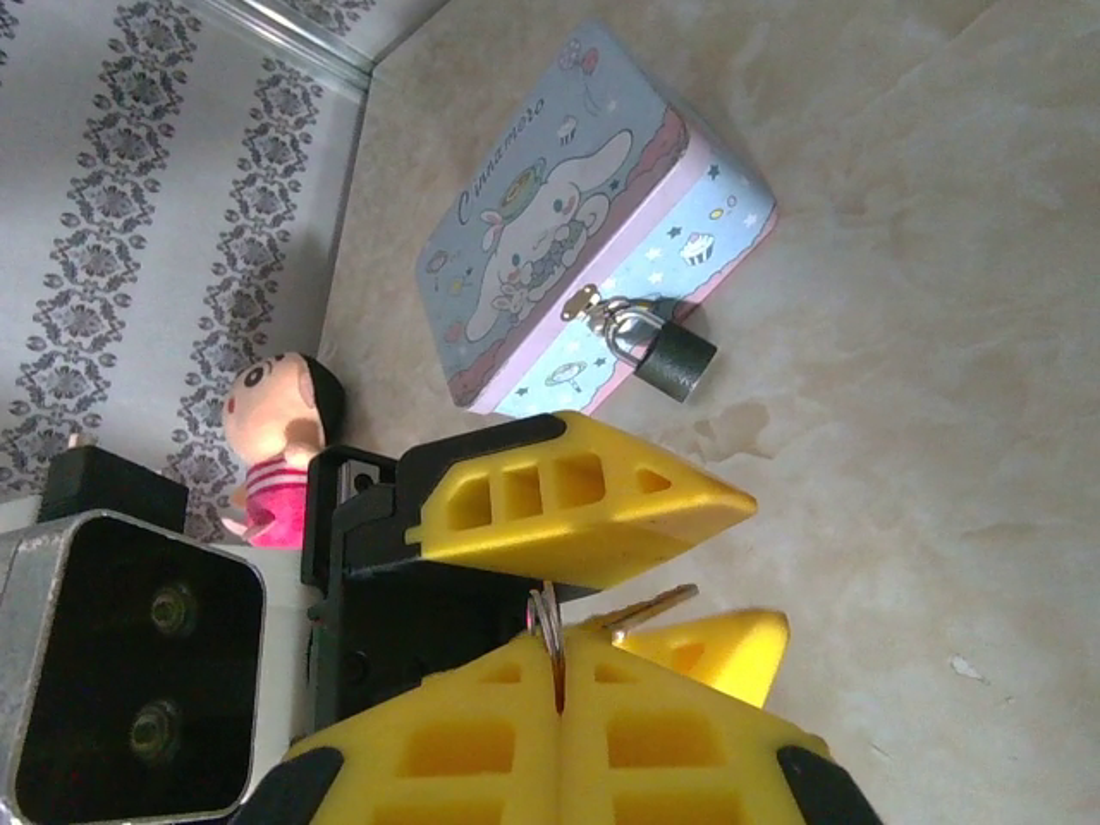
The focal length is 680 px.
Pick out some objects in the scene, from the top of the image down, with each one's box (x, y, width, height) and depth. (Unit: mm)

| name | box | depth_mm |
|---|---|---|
| blue cartoon box | [418, 24, 357, 394] | 298 |
| black padlock | [603, 304, 114, 98] | 318 |
| pink doll | [222, 352, 123, 198] | 566 |

